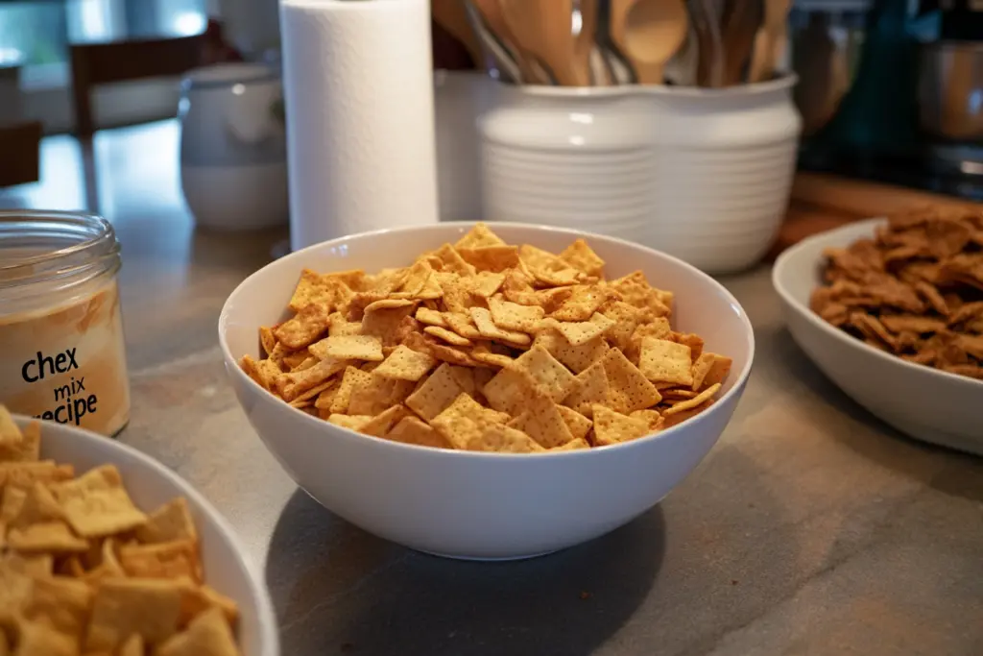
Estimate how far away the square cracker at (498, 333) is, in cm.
62.2
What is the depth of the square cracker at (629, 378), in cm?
63.2
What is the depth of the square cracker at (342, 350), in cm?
64.6
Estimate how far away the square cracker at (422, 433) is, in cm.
56.5
